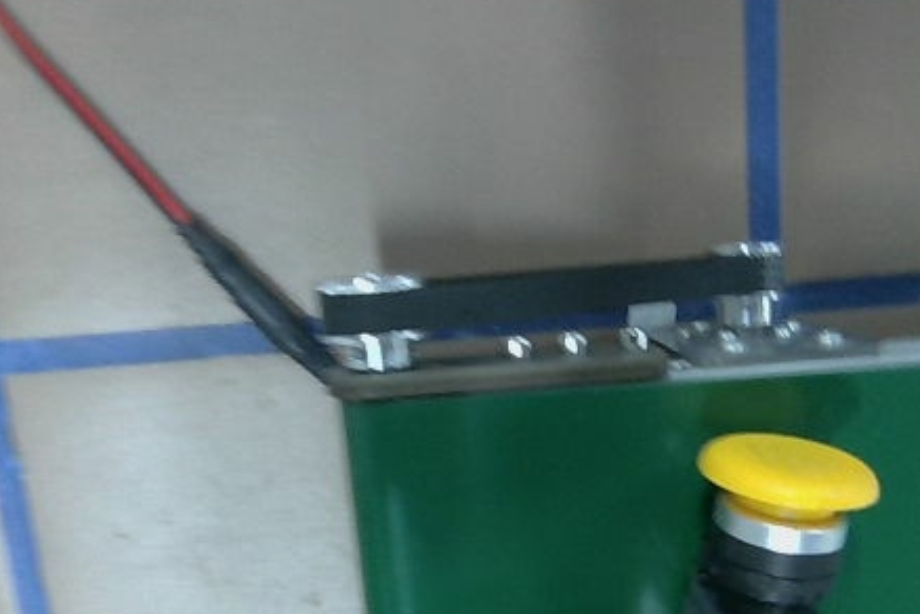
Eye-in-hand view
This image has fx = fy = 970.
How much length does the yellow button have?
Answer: Around 3.9 centimeters, longest side.
